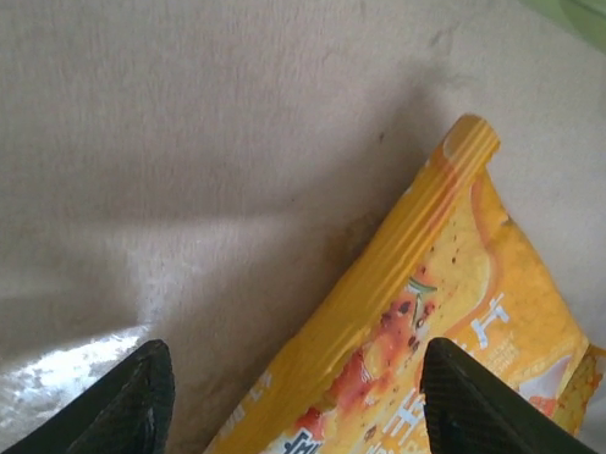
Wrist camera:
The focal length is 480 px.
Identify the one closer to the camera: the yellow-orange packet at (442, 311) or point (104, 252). point (104, 252)
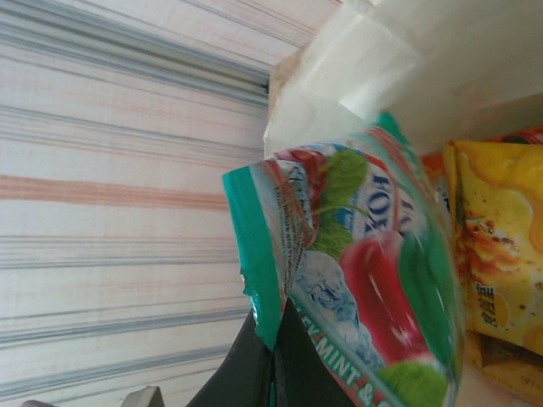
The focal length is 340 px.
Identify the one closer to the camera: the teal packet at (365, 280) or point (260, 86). the teal packet at (365, 280)
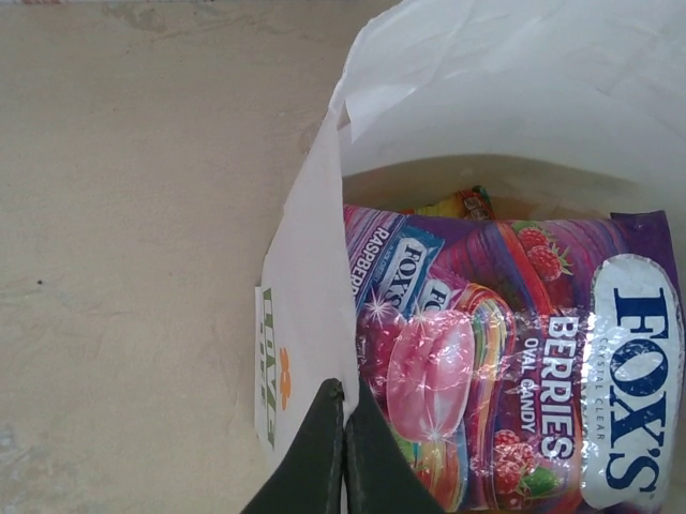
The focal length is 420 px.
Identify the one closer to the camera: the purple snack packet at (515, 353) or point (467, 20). point (467, 20)
